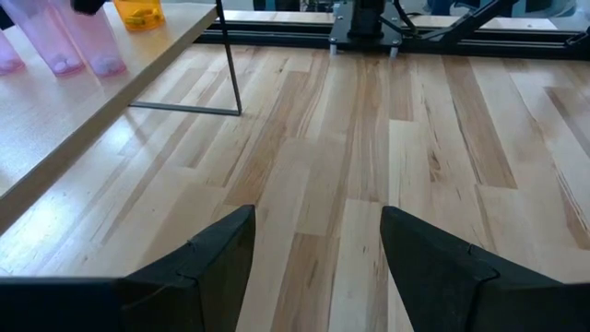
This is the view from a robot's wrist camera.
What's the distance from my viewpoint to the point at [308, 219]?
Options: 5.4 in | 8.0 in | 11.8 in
11.8 in
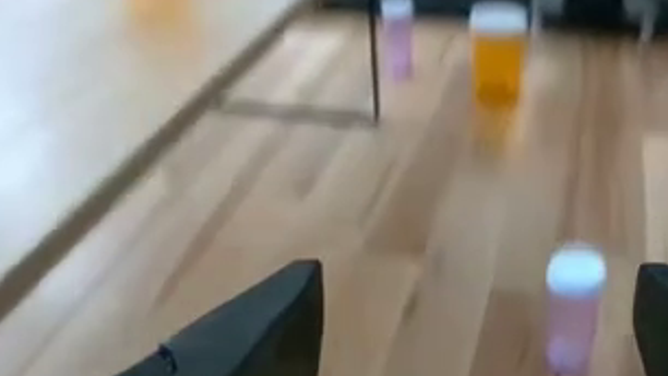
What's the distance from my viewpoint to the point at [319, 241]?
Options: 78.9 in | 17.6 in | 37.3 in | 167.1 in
17.6 in
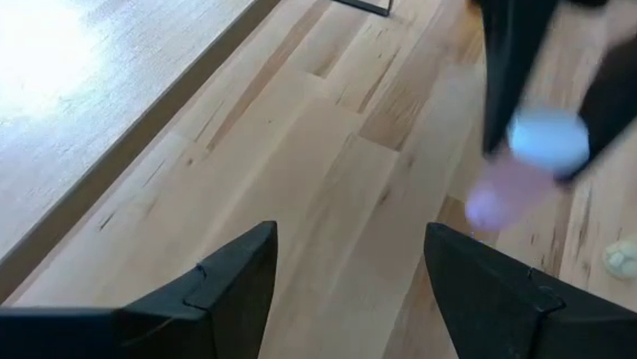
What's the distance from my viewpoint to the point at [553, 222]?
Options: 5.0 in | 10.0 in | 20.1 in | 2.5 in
10.0 in
